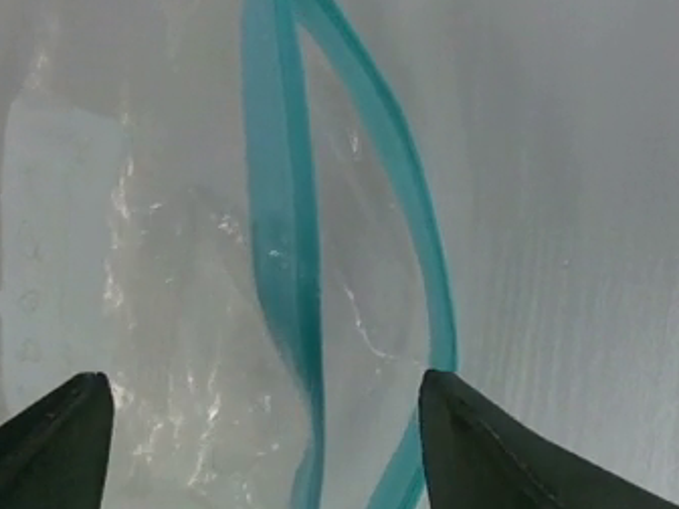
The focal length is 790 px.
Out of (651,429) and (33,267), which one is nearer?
(651,429)

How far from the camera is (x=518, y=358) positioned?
9.44 inches

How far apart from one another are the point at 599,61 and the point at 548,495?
172 mm

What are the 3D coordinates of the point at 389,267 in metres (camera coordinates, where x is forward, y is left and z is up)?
(0.245, -0.015, -0.004)

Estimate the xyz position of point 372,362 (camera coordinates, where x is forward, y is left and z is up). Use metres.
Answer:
(0.247, -0.010, -0.034)

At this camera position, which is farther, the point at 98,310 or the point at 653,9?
the point at 98,310

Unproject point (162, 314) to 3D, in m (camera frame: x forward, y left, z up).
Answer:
(0.258, 0.059, -0.020)

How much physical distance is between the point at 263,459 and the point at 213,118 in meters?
0.112

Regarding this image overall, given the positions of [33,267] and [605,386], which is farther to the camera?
[33,267]

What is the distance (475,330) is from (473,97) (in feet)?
0.225

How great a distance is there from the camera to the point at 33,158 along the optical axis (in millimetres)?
263

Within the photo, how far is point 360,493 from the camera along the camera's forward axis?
250mm

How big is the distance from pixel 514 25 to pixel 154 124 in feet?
0.374

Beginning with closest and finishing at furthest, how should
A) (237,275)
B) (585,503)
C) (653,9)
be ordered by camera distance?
(585,503) → (653,9) → (237,275)

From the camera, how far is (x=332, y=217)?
24.7 centimetres

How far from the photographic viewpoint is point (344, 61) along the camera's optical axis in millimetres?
244

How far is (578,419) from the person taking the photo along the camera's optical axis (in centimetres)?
23.8

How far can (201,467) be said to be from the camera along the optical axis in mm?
259

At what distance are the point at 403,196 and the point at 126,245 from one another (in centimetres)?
9.2

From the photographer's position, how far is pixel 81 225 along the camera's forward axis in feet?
0.856

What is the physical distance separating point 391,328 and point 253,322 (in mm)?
44

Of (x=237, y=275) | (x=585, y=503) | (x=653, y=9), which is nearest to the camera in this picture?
(x=585, y=503)

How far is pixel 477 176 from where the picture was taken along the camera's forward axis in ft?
0.785
